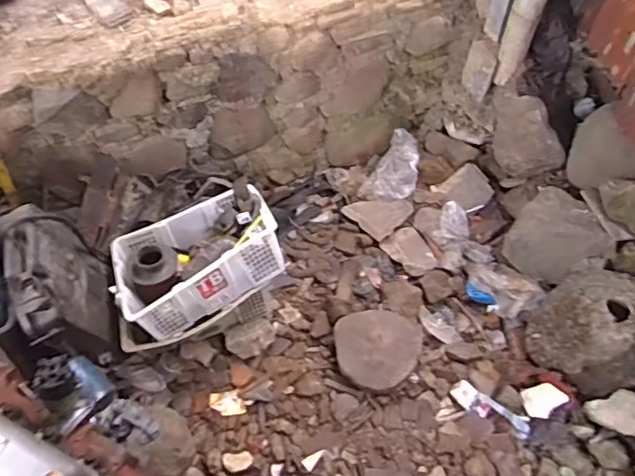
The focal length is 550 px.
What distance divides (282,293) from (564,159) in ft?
3.361

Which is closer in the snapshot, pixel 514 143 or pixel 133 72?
pixel 133 72

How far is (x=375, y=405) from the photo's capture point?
160.5cm

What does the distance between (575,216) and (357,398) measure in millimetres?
844

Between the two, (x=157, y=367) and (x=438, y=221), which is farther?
(x=438, y=221)

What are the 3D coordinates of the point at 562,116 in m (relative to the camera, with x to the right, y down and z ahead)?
(0.800, -0.400, 1.855)

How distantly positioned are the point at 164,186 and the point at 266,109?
42.3cm

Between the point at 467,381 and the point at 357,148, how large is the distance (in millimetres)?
886

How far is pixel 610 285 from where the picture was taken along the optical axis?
5.007ft

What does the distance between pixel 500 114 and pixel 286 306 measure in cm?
96.6

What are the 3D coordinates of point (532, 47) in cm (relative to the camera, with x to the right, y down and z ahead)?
(66.3, -59.0, 173.8)

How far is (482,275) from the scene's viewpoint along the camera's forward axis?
5.963 feet

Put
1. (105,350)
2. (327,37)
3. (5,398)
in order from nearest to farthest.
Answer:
(5,398) → (105,350) → (327,37)

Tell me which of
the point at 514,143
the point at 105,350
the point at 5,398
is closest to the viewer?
the point at 5,398

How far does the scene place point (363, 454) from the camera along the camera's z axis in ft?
5.015

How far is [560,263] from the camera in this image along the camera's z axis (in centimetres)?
172.9

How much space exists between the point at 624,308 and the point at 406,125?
934 mm

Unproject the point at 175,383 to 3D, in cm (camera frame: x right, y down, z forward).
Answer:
(-42.7, 43.5, 163.9)

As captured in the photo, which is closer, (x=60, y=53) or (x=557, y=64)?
(x=60, y=53)

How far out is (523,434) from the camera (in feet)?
5.055

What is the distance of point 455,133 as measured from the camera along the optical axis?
2013mm

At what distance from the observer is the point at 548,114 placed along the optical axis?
5.904ft

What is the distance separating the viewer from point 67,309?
1384mm
